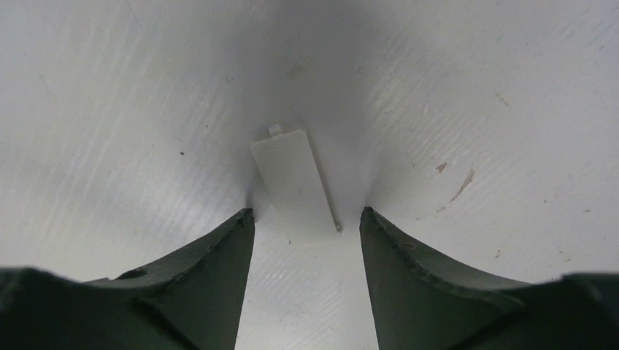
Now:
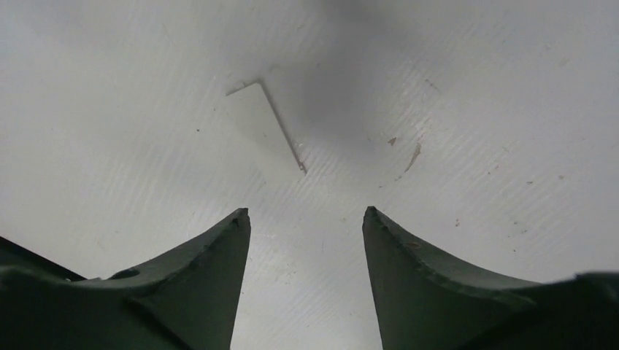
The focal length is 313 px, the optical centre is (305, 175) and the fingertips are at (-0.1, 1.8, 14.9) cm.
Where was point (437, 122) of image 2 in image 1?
[498, 144]
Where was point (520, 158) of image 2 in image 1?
[584, 185]
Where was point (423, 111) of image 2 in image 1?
[483, 131]
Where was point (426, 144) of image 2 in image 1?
[481, 169]
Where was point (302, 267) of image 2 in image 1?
[313, 307]
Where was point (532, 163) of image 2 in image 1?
[596, 190]
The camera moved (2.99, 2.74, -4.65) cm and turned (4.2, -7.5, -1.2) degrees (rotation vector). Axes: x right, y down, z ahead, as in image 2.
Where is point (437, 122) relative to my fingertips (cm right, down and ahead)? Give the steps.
Same point in image 1: (498, 144)
Lens distortion: small
Without the rotation = (498, 144) rotated by (-4.2, 7.5, 1.2) degrees = (559, 170)
Disparity in x = 559 - 437 = 122 px
Pixels from centre = 559 - 305 = 254 px
Depth = (focal length · move right - pixels from centre · move ahead) / disparity = (313 · 2.99 - 254 · (-4.65)) / 122 = (935.87 - (-1181.1)) / 122 = 2116.97 / 122 = 17.4 cm
Right of the camera = (x - centre x) · depth / focal length = (437 - 305) · 17.4 / 313 = 7.3 cm
Down from the camera = (y - centre y) · depth / focal length = (122 - 175) · 17.4 / 313 = -2.9 cm
From the fingertips = (right, down, depth) - fingertips = (7.3, -2.9, 17.4) - (-0.1, 1.8, 14.9) = (7.4, -4.7, 2.5) cm
Between the fingers? no
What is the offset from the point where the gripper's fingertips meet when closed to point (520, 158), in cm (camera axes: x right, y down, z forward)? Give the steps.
Same point in image 1: (584, 185)
Lens distortion: small
Without the rotation = (584, 185) rotated by (-4.2, 7.5, 1.2) degrees = (669, 218)
Disparity in x = 669 - 520 = 149 px
Pixels from centre = 669 - 305 = 364 px
Depth = (focal length · move right - pixels from centre · move ahead) / disparity = (313 · 2.99 - 364 · (-4.65)) / 149 = (935.87 - (-1692.6)) / 149 = 2628.47 / 149 = 17.6 cm
Right of the camera ≈ 12.3 cm
Down from the camera ≈ -0.9 cm
From the fingertips = (right, down, depth) - fingertips = (12.3, -0.9, 17.6) - (-0.1, 1.8, 14.9) = (12.4, -2.7, 2.7) cm
Between the fingers? no
